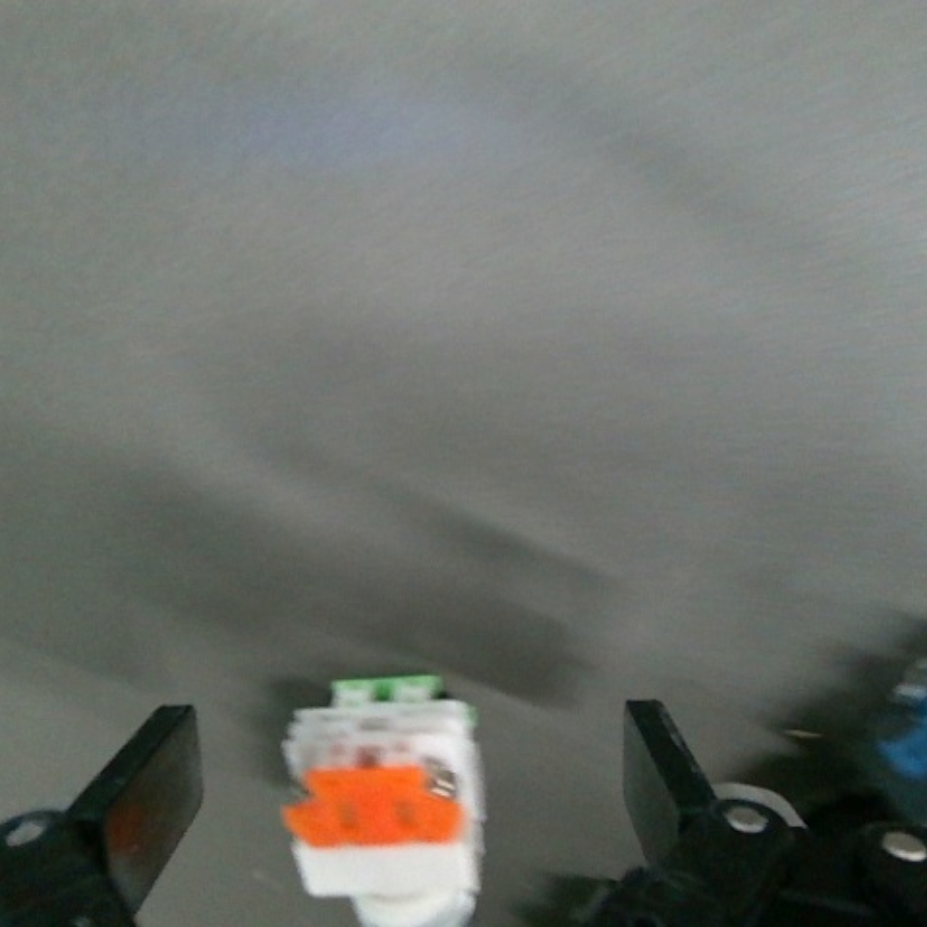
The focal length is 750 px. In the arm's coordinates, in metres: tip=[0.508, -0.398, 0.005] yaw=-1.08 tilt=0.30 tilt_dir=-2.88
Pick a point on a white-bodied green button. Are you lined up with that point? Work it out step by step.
White-bodied green button: pixel (383, 814)
Where the gripper would land: (414, 754)
Offset right in the image: about -0.004 m
Offset up in the image: about 0.001 m
Image right, in the arm's axes = (cos(yaw), sin(yaw)) = (cos(-1.08), sin(-1.08)) = (0.471, -0.882)
Image up, in the arm's axes = (-sin(yaw), cos(yaw)) = (0.882, 0.471)
Move = offset right * image right + offset up * image up = -0.004 * (0.471, -0.882) + 0.001 * (0.882, 0.471) = (-0.001, 0.004) m
Goal = tip + move = (0.508, -0.398) + (-0.001, 0.004) = (0.507, -0.394) m
Distance to move = sqrt((-0.001)^2 + 0.004^2) = 0.004 m
Lined up (within 0.02 m)? 0.004 < 0.02, so yes
